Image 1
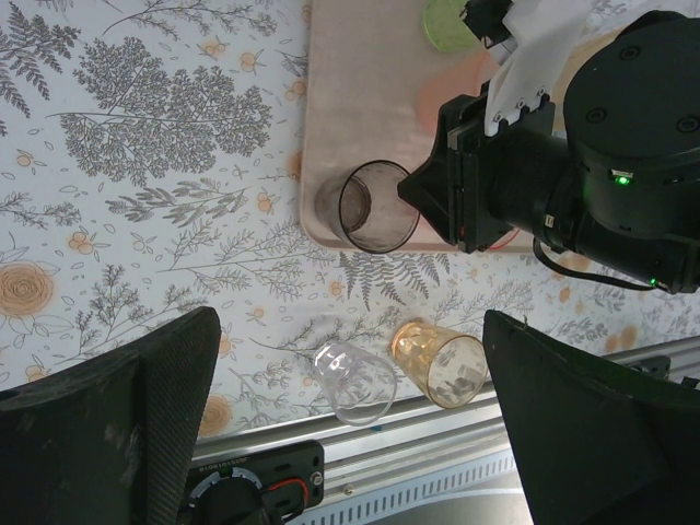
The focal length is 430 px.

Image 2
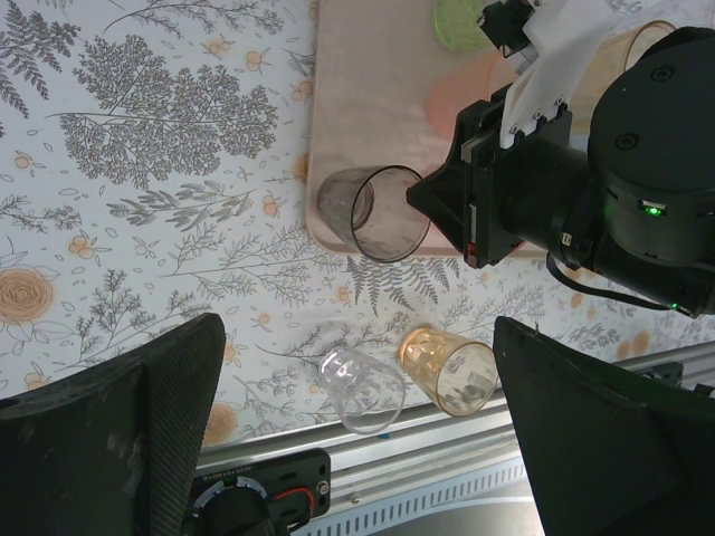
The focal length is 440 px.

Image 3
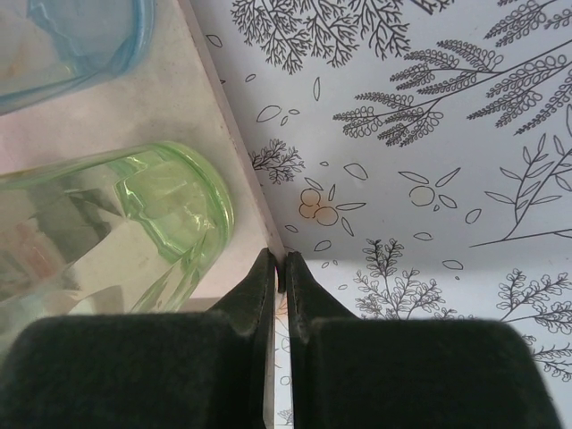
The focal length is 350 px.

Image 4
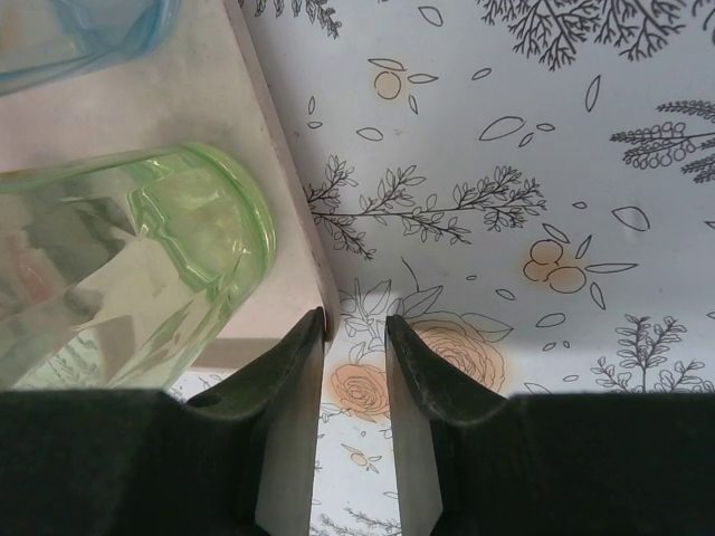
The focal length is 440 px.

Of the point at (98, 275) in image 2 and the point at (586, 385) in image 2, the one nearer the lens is the point at (586, 385) in image 2.
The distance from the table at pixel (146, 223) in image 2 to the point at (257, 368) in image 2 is 157 millimetres.
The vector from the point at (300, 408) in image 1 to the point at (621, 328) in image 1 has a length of 505 millimetres.
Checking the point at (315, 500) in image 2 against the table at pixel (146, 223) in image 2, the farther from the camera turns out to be the point at (315, 500) in image 2.
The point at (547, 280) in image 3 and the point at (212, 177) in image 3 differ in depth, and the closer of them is the point at (547, 280) in image 3.
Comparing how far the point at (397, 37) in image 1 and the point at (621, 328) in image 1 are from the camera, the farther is the point at (621, 328) in image 1.
